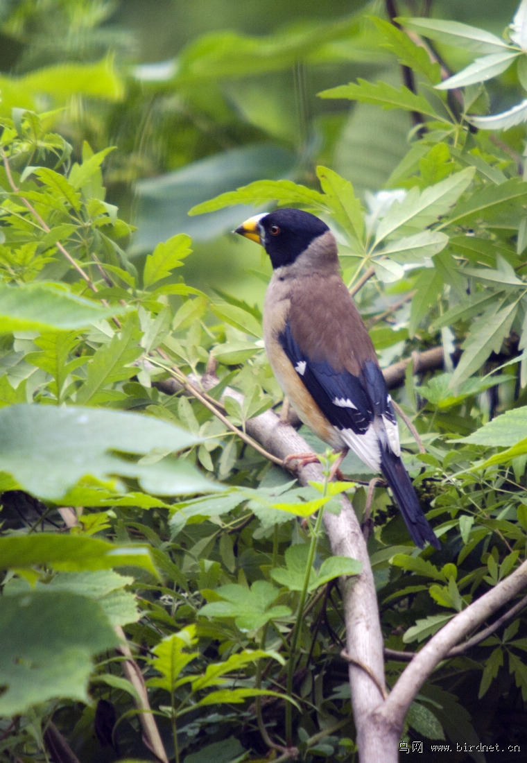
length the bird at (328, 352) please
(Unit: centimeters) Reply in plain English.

Based on the photo, the length of the bird at (328, 352) is estimated at 17.9 cm.

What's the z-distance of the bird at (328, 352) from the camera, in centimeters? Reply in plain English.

In this image, the depth of the bird at (328, 352) is roughly 53.8 cm.

